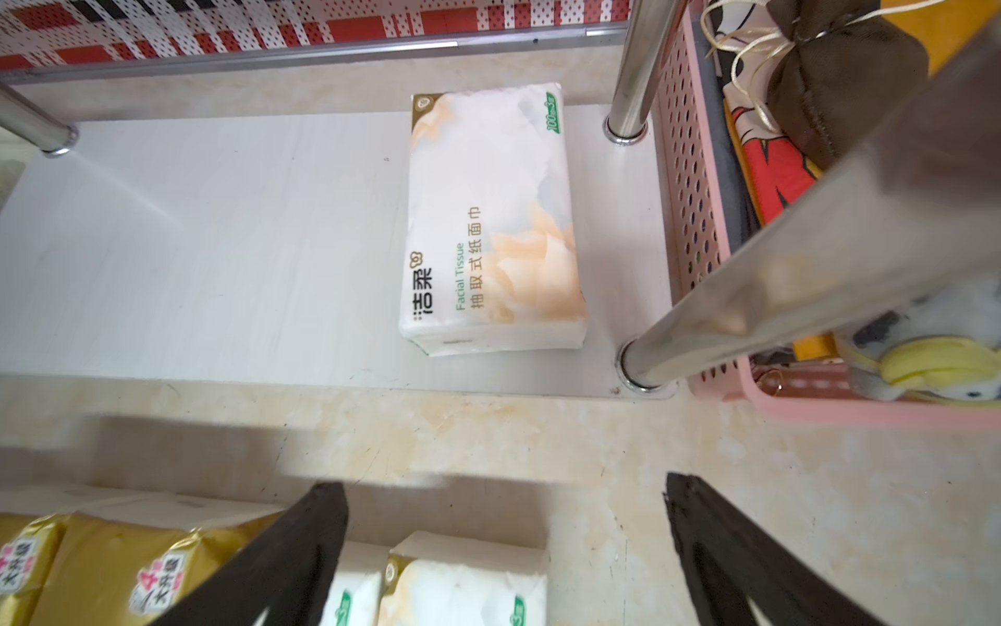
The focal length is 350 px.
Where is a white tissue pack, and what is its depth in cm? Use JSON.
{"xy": [491, 283], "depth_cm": 16.2}
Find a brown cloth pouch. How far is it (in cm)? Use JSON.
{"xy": [850, 70], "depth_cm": 20.0}
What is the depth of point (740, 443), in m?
0.243
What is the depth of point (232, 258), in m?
0.242
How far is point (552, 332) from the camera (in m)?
0.171
